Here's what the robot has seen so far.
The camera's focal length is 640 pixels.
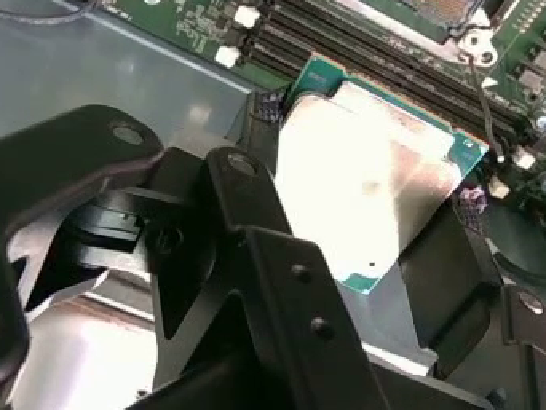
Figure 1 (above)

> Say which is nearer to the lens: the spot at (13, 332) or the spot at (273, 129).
The spot at (13, 332).
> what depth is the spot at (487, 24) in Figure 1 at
0.274 m.
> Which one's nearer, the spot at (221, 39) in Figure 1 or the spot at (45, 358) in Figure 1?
The spot at (221, 39) in Figure 1.
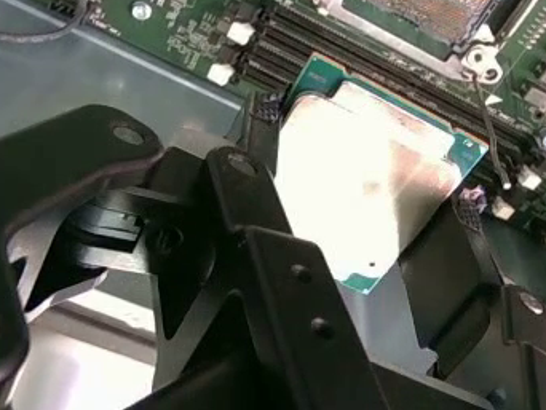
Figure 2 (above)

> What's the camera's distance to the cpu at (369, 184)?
0.150 m.
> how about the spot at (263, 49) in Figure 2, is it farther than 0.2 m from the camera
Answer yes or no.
Yes.
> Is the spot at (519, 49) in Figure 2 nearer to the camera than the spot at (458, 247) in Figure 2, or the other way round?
The spot at (458, 247) in Figure 2.
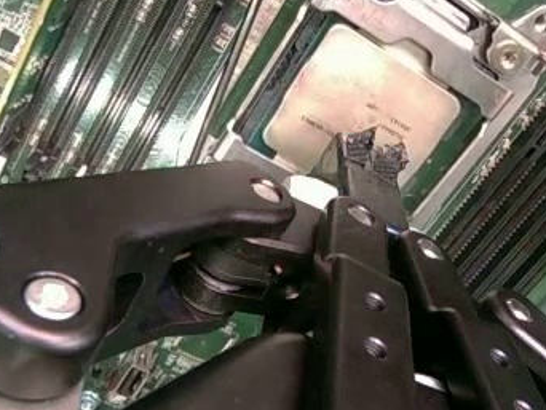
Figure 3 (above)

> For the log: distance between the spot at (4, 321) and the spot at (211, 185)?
0.050 m.
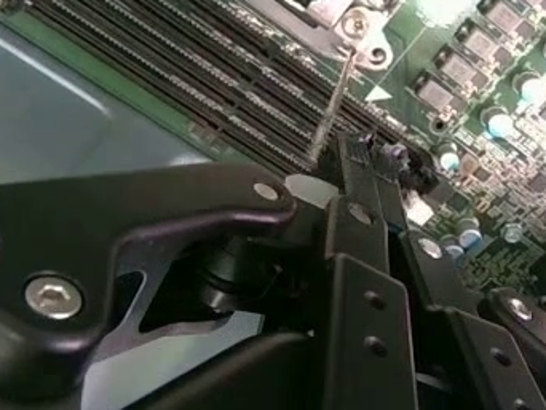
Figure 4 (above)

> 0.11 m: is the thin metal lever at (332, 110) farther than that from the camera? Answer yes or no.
Yes.
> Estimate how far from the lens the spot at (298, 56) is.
0.202 m.
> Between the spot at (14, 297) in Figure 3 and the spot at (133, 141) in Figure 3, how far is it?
0.109 m.
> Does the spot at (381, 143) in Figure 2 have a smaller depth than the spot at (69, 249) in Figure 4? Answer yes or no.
No.
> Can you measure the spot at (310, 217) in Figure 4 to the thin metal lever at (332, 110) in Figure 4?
0.091 m.
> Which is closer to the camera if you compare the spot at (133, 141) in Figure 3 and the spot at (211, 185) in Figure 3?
The spot at (211, 185) in Figure 3.
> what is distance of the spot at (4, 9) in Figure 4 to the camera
0.188 m.
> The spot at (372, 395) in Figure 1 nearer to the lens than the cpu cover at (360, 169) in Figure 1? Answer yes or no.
Yes.
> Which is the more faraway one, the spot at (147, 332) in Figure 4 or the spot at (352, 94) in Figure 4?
The spot at (352, 94) in Figure 4.
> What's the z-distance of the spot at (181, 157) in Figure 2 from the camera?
0.120 m.
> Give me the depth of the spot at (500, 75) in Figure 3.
0.164 m.
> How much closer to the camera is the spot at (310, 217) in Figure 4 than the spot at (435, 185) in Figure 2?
0.026 m.
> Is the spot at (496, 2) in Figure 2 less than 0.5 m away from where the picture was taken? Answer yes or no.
Yes.
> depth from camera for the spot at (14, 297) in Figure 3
0.070 m.
